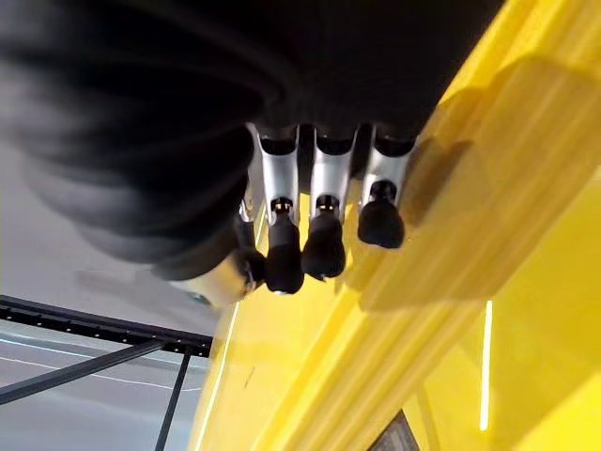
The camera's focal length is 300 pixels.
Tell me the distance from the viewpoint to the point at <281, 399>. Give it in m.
That's 0.160 metres.
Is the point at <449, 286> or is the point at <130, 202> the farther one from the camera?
The farther one is the point at <449, 286>.
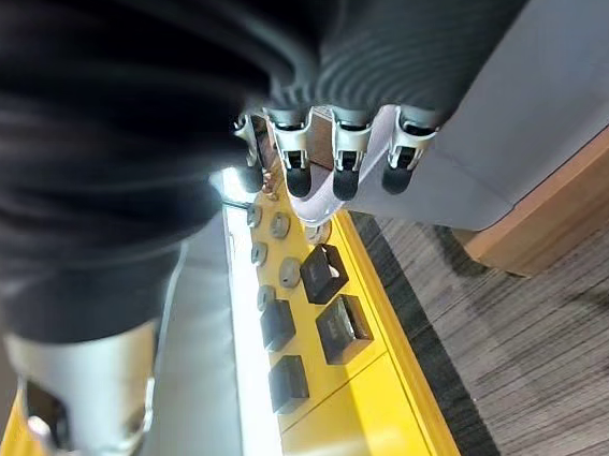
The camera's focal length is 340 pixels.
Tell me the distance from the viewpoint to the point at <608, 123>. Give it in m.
That's 0.401 metres.
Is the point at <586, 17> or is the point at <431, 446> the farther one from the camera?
The farther one is the point at <431, 446>.
